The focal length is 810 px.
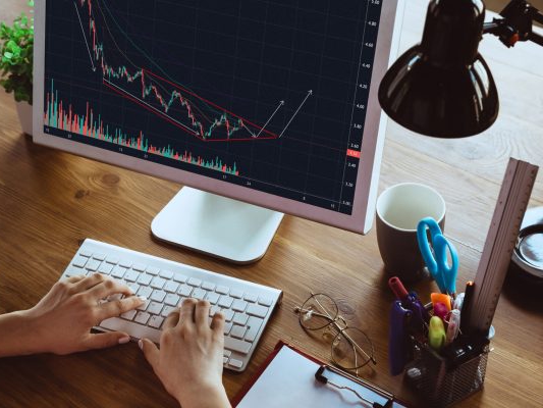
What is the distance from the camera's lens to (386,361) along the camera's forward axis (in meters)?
1.04

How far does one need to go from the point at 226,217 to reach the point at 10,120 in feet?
1.56

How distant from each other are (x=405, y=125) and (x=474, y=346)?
301 millimetres

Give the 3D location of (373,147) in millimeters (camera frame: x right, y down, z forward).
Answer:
(129, -72, 1026)

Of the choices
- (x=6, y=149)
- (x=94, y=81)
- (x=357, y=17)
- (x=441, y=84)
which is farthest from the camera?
(x=6, y=149)

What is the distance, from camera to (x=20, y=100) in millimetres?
1302

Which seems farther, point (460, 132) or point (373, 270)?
point (373, 270)

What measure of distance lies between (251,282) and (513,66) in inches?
29.2

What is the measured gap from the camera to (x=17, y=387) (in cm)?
101

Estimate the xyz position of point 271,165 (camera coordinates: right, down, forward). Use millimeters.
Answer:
(0, -52, 1093)

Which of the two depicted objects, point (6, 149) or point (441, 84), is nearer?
point (441, 84)

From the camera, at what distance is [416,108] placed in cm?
80

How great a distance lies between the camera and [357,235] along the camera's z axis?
1231 mm

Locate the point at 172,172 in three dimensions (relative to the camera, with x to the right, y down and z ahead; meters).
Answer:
(-0.14, -0.04, 1.15)

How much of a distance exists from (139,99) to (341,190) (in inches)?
12.3

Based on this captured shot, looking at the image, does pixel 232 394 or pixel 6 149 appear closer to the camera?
pixel 232 394

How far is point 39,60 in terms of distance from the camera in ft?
3.83

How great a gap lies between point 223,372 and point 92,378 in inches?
6.5

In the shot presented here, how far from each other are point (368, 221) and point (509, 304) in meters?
0.24

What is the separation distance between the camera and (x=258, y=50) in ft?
3.41

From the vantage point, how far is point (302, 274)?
1.17 meters

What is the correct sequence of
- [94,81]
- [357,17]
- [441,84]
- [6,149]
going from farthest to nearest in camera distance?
[6,149] > [94,81] > [357,17] > [441,84]

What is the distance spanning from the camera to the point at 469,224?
48.9 inches
